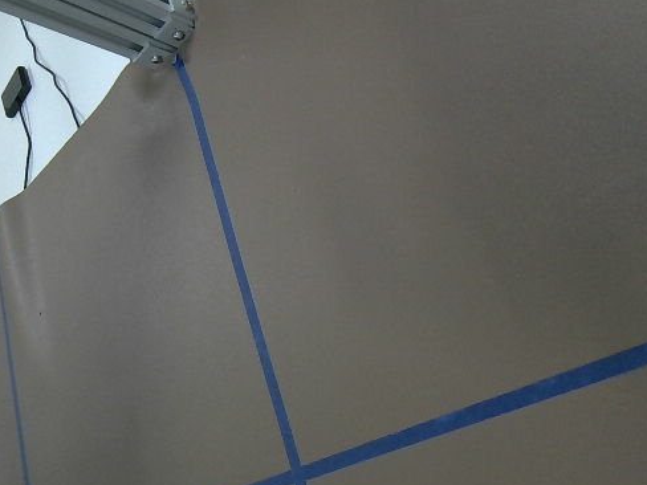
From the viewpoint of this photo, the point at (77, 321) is 62 centimeters away.
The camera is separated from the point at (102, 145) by 62 centimeters.
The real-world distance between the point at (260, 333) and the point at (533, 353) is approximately 21 centimeters.
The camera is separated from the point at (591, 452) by 30 centimeters.
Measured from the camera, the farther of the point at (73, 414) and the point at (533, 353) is the point at (73, 414).
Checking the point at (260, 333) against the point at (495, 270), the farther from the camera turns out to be the point at (260, 333).
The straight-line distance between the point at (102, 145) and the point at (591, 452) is 52 centimeters.
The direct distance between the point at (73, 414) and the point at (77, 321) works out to 9 centimeters.
